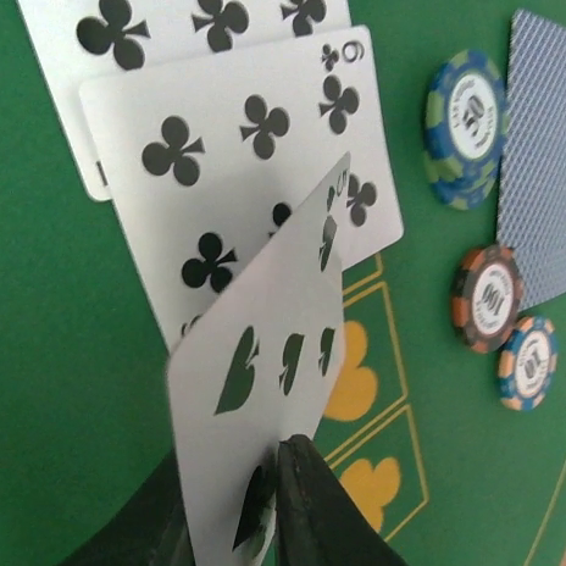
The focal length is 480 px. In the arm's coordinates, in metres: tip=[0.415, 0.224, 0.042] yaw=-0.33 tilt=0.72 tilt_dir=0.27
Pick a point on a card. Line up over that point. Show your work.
Card: at (85, 39)
Going straight down, the gripper lands at: (249, 461)
Offset right in the picture: about -0.026 m
Offset up in the picture: about 0.083 m
Picture right, in the arm's axes = (cos(yaw), sin(yaw)) = (cos(-0.33), sin(-0.33)) = (0.946, -0.324)
Picture up, in the arm's axes = (-sin(yaw), cos(yaw)) = (0.324, 0.946)
Move = offset right * picture right + offset up * picture up = -0.026 * (0.946, -0.324) + 0.083 * (0.324, 0.946) = (0.002, 0.087) m
Target = tip + move = (0.415, 0.224) + (0.002, 0.087) = (0.417, 0.311) m
Length of the move = sqrt(0.002^2 + 0.087^2) = 0.087 m
Lined up to begin with (within 0.02 m)? 0.087 >= 0.02, so no
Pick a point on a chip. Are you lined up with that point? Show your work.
Chip: at (530, 354)
Going straight down, the gripper lands at: (249, 461)
Offset right in the picture: about 0.150 m
Offset up in the picture: about 0.003 m
Picture right, in the arm's axes = (cos(yaw), sin(yaw)) = (cos(-0.33), sin(-0.33)) = (0.946, -0.324)
Picture up, in the arm's axes = (-sin(yaw), cos(yaw)) = (0.324, 0.946)
Move = offset right * picture right + offset up * picture up = 0.150 * (0.946, -0.324) + 0.003 * (0.324, 0.946) = (0.143, -0.046) m
Target = tip + move = (0.415, 0.224) + (0.143, -0.046) = (0.558, 0.178) m
Length of the move = sqrt(0.143^2 + (-0.046)^2) = 0.150 m
Lined up (within 0.02 m)? 0.150 >= 0.02, so no
